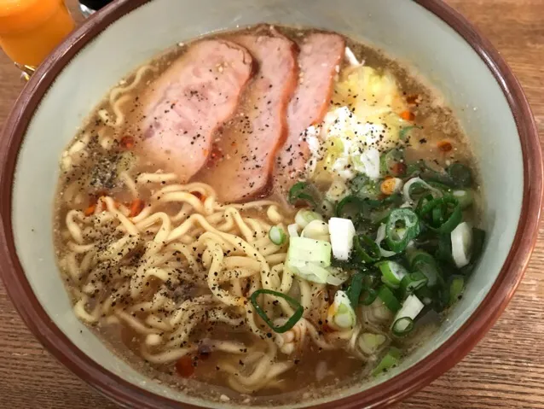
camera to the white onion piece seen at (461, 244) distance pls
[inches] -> Roughly 11.7 in from the viewpoint.
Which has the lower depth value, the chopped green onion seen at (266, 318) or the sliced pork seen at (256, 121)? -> The chopped green onion is closer to the camera.
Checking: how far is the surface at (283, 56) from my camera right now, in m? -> It's 0.369 m away.
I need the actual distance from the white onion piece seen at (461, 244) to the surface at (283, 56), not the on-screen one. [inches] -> That's roughly 4.9 in.
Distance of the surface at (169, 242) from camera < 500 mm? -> yes
